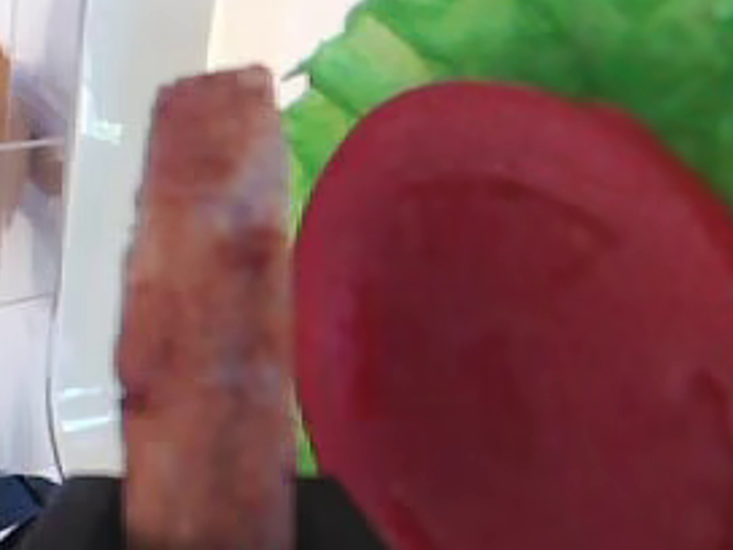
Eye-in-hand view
| the spot at pixel [405, 365] depth (from camera) | 178 millimeters |
| range to the spot at pixel [497, 492] | 168 millimeters |
| depth to the spot at pixel [348, 146] | 176 millimeters |
| farther from camera (the spot at pixel [322, 203] vs the spot at pixel [661, 60]) | The spot at pixel [322, 203] |
| depth at the spot at pixel [475, 219] | 162 millimeters |
